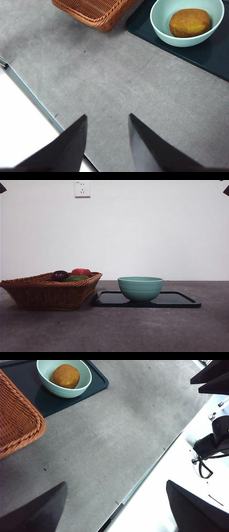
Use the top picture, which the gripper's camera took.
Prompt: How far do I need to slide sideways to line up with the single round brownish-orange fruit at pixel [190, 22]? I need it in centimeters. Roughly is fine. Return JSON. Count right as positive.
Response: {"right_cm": 14}

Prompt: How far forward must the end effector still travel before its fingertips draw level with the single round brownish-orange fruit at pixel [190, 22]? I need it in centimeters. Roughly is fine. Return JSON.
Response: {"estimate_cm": 22}

